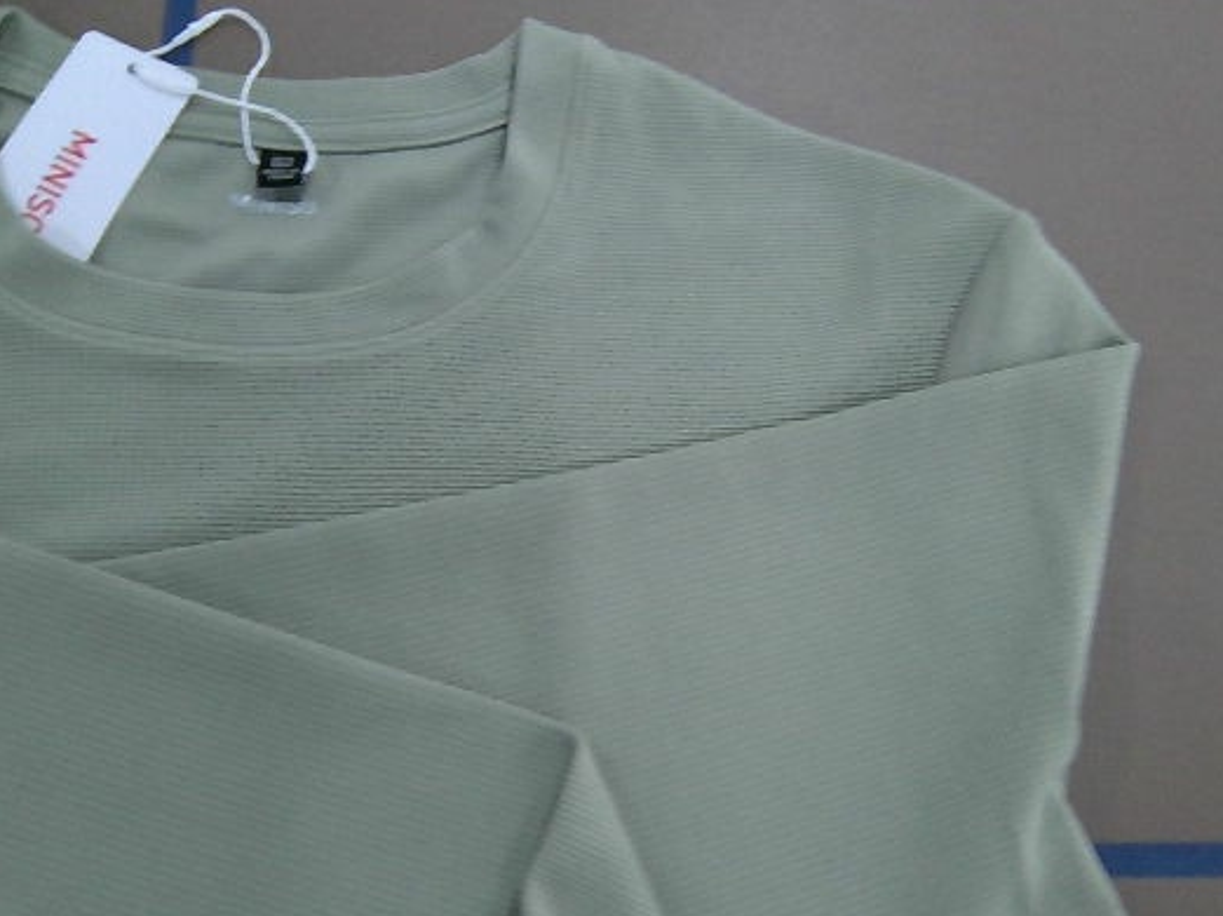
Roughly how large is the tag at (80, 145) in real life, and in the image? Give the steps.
True span ≈ 6.6 cm
Endpoints: (29, 227), (140, 53)
Apparent span = √((140 − 29)² + (227 − 53)²) = 206 px
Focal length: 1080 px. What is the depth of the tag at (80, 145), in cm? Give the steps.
Distance from the camera = focal length × true span / apparent span = 1080 × 6.6 / 206 = 34.6 cm
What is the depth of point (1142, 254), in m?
0.361
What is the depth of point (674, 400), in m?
0.333
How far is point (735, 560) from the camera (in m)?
0.321
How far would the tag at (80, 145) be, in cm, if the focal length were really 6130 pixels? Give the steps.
Distance from the camera = focal length × true span / apparent span = 6130 × 6.6 / 206 = 196.4 cm
